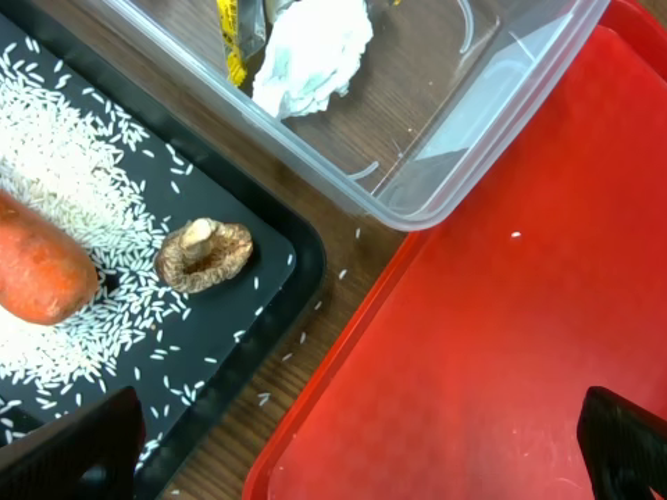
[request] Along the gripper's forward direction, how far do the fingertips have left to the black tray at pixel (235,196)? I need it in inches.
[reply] about 6.3 in
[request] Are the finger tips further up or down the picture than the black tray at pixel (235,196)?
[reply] down
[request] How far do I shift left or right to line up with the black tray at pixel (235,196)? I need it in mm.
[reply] left: 69 mm
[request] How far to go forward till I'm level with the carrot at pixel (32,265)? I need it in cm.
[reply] about 9.4 cm
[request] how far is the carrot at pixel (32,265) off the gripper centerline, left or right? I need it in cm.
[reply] left: 13.8 cm
